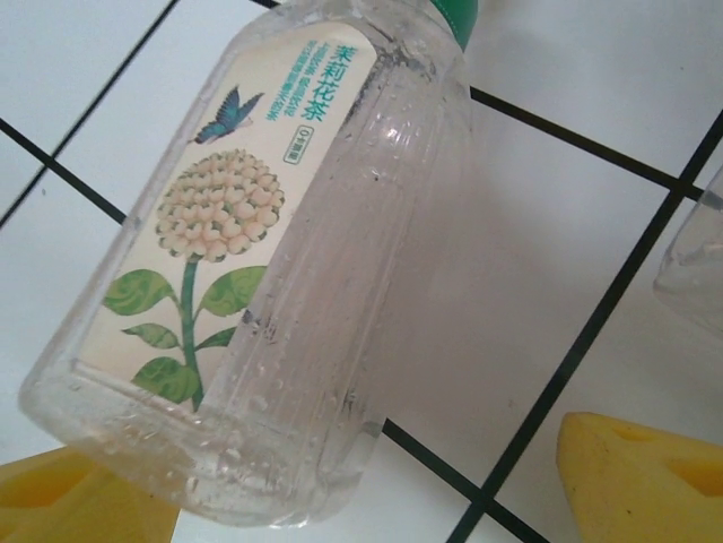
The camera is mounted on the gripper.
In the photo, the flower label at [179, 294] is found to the left of the gripper.
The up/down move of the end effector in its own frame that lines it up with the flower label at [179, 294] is 3.7 cm up.
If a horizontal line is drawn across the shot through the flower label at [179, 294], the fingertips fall below it.
